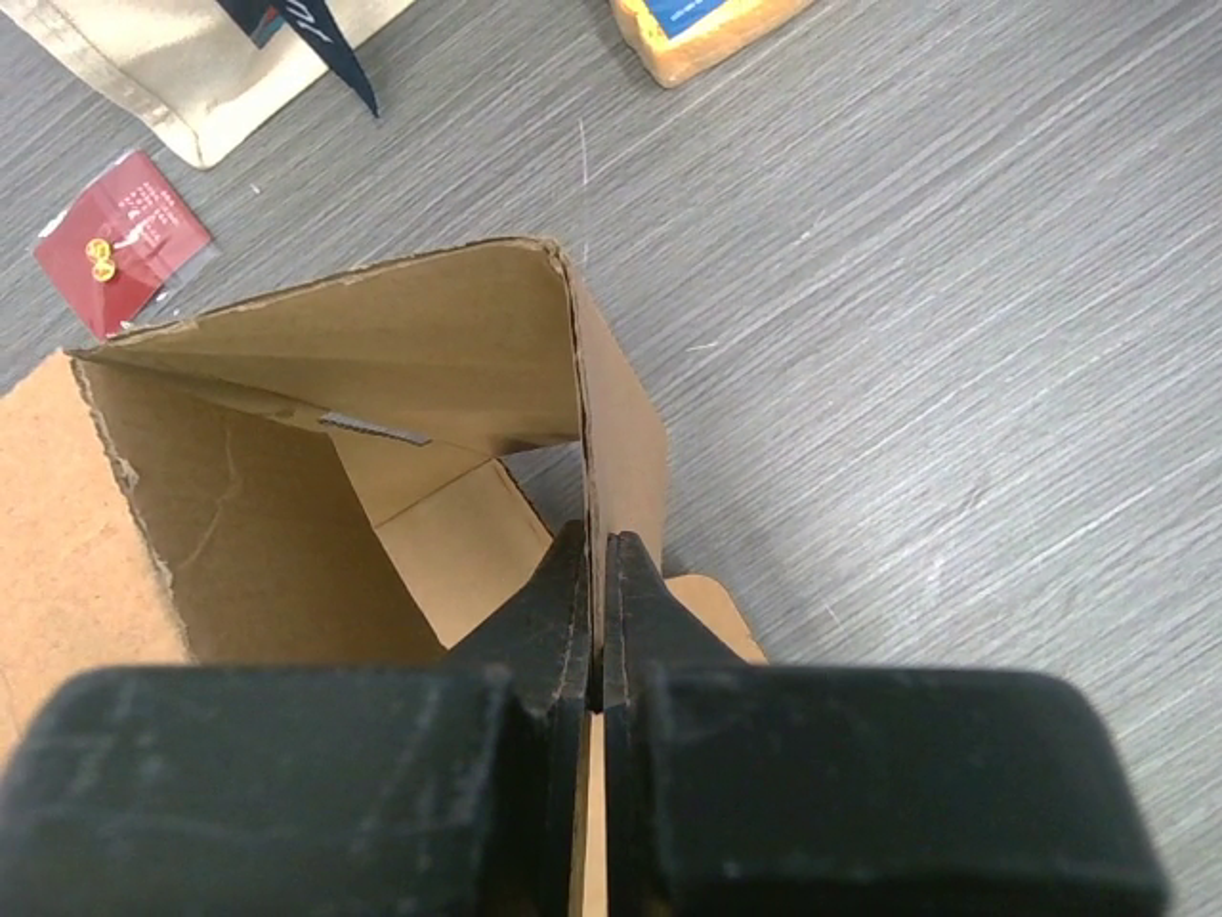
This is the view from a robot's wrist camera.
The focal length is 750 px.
[request] Explaining to a person looking back at the camera: is the yellow sponge on their left or right relative to the small red packet near (128, 234)?
[reply] Left.
[request] To move the small red packet near (128, 234) farther from the frame's centre, would a left or right pan of the camera help?
[reply] Right.
